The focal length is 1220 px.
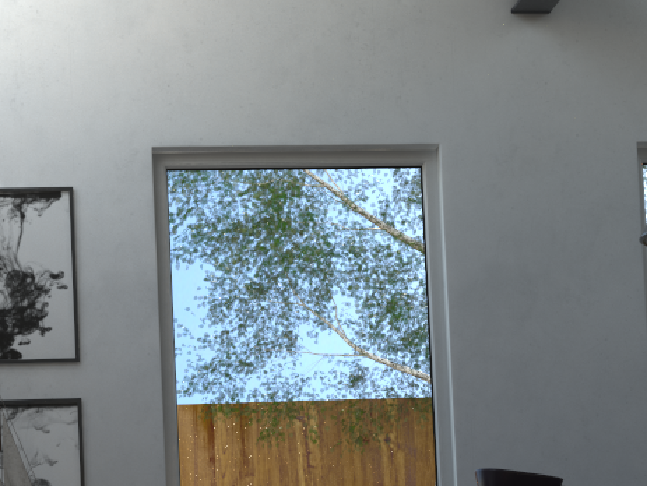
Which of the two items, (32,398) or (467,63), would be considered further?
(467,63)

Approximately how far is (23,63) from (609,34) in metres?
2.02

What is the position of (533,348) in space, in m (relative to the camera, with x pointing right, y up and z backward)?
(0.72, -0.36, -4.21)

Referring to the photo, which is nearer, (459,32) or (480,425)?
(480,425)

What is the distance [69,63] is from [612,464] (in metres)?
2.27

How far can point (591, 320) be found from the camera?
4.26 m

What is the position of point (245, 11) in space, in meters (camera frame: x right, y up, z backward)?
(-0.26, 0.77, -4.31)

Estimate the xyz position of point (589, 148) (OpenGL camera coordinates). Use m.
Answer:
(0.92, 0.31, -4.38)

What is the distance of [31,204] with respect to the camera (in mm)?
4077

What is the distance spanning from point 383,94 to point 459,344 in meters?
0.89

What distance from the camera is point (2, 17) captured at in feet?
13.8

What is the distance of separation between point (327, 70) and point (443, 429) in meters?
1.28

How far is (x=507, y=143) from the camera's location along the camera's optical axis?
14.2ft

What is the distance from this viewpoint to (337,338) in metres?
4.22

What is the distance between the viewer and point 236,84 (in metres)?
4.26

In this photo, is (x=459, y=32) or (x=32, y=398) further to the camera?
(x=459, y=32)

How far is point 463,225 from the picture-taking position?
14.0ft

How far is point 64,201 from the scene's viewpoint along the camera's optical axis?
4094 millimetres

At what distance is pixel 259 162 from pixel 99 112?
558mm

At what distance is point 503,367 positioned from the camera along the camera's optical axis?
13.7ft

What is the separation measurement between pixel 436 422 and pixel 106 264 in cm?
123
